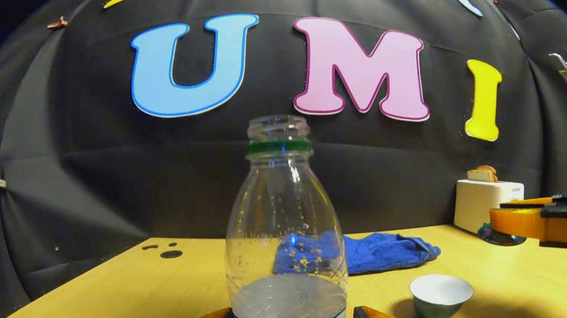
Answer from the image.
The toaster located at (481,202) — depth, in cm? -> 46.4 centimeters.
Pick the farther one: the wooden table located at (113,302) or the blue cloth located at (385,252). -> The blue cloth.
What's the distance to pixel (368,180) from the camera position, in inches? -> 22.1 inches.
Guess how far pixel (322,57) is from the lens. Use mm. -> 503 millimeters.
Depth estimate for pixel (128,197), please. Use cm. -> 52.8 centimeters.
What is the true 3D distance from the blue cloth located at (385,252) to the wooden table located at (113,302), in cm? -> 47.1 centimeters.
